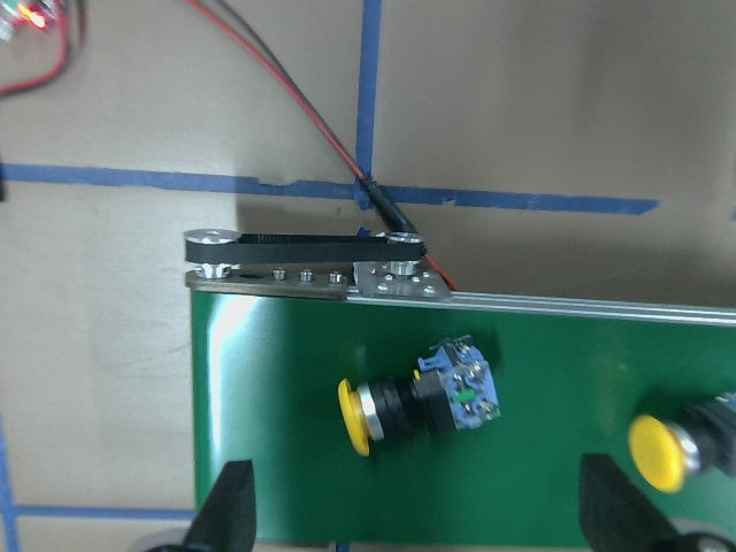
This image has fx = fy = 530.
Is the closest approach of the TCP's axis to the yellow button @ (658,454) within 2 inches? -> No.
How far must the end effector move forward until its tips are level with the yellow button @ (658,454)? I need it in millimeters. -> 115 millimeters.
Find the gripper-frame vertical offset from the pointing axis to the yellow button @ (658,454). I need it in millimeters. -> Down 48 millimeters.
